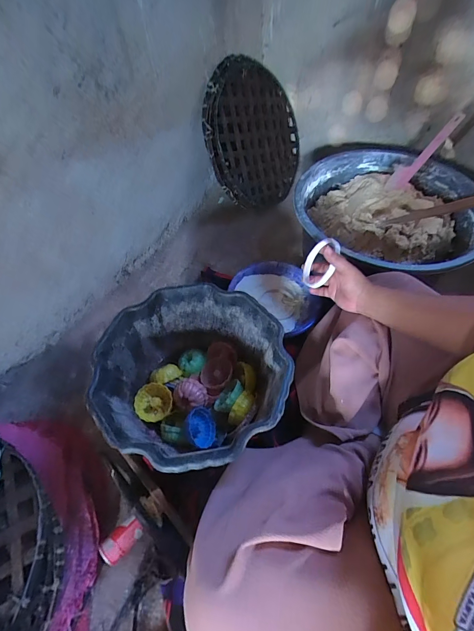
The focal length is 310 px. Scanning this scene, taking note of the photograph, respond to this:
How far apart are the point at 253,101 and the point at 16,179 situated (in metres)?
0.626

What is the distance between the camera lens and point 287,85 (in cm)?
86.0

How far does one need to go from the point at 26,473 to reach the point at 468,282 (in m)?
1.087

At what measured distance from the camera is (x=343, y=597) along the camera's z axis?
30.8 cm

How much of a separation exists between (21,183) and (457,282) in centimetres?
103.1

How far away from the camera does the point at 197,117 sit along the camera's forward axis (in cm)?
73.0

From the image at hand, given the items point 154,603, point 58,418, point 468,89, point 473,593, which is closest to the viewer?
point 473,593

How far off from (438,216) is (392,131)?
320mm

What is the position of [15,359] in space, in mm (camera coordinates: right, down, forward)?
(-443, 88, 626)

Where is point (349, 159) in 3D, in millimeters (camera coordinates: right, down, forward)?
(286, -398, 796)

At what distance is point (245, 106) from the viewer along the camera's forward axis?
31.85 inches

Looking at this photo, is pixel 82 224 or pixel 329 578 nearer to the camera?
pixel 329 578

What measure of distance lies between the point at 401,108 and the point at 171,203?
2.033 ft

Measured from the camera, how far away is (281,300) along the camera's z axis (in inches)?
29.39

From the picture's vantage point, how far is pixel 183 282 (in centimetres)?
80.7

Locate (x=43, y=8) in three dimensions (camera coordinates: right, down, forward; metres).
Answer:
(-0.267, -0.424, 0.432)

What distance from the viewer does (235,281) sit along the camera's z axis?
2.540 ft

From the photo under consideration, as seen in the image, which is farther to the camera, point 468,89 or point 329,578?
point 468,89

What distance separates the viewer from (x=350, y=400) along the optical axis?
49.0 centimetres

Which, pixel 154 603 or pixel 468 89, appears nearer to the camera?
pixel 154 603

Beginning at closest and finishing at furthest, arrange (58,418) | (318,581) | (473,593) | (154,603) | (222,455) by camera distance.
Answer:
(473,593), (318,581), (222,455), (154,603), (58,418)

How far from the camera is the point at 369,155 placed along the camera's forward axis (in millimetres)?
800

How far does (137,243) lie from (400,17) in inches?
29.44
